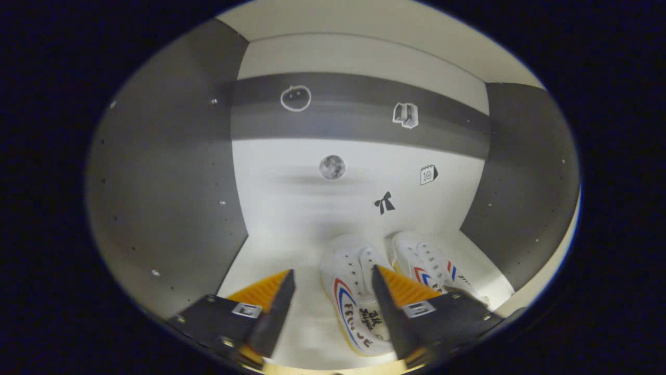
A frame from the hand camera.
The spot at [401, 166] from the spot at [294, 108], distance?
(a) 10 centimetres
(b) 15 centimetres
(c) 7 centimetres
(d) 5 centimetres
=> b
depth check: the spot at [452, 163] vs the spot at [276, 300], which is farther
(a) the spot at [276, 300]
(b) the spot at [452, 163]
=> b
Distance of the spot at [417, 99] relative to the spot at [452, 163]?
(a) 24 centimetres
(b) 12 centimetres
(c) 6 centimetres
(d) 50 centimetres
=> b
